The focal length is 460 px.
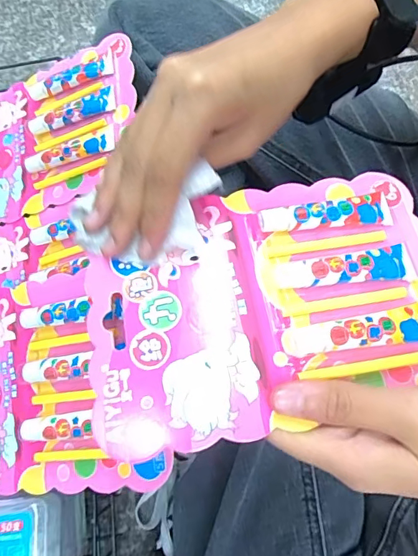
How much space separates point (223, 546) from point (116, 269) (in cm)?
22.6

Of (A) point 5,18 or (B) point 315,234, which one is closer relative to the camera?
(B) point 315,234

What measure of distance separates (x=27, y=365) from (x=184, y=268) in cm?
12.4

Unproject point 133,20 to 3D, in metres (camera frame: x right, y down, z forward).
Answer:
(-0.065, -0.220, 0.374)

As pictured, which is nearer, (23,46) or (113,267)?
(113,267)

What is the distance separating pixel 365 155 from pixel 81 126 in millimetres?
250

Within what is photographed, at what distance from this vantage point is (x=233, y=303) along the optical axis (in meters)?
0.237

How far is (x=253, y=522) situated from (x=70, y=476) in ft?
0.463

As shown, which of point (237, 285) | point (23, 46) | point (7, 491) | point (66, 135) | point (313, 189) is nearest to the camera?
point (237, 285)

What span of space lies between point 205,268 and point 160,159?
63mm

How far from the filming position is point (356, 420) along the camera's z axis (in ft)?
0.671

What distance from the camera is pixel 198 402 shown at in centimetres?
21.9

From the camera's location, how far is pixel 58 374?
0.919 ft

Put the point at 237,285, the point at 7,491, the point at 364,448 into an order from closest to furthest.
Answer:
the point at 364,448 < the point at 237,285 < the point at 7,491

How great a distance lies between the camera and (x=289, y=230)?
0.248 meters

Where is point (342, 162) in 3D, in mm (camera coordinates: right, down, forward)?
(122, -106, 412)

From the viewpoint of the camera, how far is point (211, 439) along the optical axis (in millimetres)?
213

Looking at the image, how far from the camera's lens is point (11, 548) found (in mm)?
282

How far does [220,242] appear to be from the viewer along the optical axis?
250 mm

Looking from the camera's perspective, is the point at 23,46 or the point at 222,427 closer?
the point at 222,427

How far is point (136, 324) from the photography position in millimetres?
233

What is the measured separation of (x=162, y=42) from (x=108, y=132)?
0.380 feet

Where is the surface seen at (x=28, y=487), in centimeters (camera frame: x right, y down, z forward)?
(-10.9, 12.5, 29.3)
